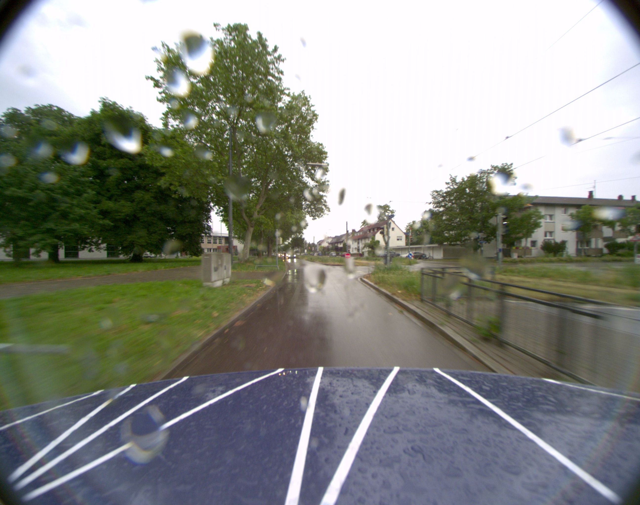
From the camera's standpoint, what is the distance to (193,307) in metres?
5.74

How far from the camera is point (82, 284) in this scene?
28.5 ft

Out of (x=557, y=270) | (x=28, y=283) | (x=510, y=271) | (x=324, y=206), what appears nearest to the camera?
(x=28, y=283)

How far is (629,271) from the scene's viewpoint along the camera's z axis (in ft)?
29.3

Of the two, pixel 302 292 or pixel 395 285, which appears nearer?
pixel 395 285

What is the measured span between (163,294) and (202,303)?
187 centimetres

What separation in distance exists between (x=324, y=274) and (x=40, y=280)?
43.9 feet

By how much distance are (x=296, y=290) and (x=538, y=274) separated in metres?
13.4

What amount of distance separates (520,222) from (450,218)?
788 centimetres

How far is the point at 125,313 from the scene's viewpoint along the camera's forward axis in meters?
5.23

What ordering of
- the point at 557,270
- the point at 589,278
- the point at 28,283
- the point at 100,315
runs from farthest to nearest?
the point at 557,270 → the point at 589,278 → the point at 28,283 → the point at 100,315

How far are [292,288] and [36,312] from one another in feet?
24.3

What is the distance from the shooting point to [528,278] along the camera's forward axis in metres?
11.8

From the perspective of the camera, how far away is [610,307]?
6.18 m

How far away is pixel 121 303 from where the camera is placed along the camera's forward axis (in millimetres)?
5976

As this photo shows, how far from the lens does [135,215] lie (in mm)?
18803

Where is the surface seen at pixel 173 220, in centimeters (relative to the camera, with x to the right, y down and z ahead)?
(-1451, -339, 2213)

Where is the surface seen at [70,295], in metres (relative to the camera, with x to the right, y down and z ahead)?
(-7.29, 1.18, 6.52)

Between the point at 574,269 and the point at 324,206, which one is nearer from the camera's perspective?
the point at 574,269

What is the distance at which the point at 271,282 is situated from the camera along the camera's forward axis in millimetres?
12011

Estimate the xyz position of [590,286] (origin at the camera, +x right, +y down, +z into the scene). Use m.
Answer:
(10.98, 1.29, 9.16)

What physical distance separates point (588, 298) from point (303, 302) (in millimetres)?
8784

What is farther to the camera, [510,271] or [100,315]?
[510,271]
